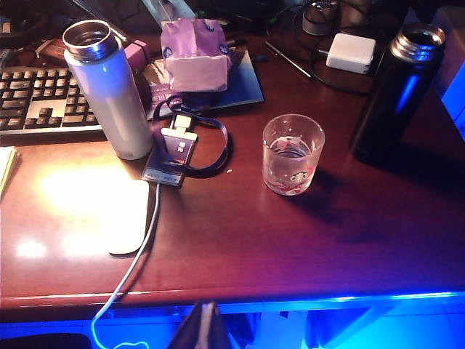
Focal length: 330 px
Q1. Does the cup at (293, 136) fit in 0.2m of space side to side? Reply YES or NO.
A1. YES

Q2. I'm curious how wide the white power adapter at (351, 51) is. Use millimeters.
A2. 77mm

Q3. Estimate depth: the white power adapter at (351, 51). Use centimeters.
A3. 61.9cm

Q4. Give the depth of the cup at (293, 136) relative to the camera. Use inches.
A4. 17.9in

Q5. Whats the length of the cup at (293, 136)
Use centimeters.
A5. 11.4cm

